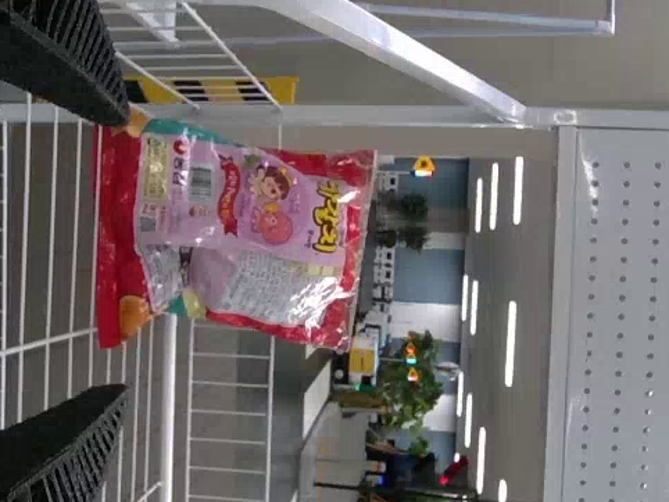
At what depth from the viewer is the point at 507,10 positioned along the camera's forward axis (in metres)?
1.421

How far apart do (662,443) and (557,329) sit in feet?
0.434

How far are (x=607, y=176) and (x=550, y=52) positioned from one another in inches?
43.28

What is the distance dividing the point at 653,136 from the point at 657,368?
0.197m

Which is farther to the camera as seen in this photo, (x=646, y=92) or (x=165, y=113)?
(x=646, y=92)

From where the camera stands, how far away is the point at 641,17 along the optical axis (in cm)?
136.9

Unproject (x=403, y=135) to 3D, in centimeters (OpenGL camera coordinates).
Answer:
(21.8, 36.8, -173.0)

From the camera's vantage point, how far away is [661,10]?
1361 millimetres

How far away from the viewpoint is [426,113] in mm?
469

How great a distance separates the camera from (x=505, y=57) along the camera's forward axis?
1419 mm

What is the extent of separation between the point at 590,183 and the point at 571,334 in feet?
0.429

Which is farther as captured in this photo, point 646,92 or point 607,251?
point 646,92

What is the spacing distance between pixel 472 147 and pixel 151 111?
1.535m

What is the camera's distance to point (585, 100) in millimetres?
1390

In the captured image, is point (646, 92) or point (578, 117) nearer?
point (578, 117)

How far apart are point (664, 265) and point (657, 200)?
0.055 m

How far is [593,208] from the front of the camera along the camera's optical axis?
459 millimetres

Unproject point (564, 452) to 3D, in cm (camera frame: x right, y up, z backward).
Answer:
(19.9, -17.5, -46.6)

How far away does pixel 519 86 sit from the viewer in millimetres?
1414

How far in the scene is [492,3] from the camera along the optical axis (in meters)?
1.428

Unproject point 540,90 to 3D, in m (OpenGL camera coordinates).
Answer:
(0.536, 0.417, -1.406)
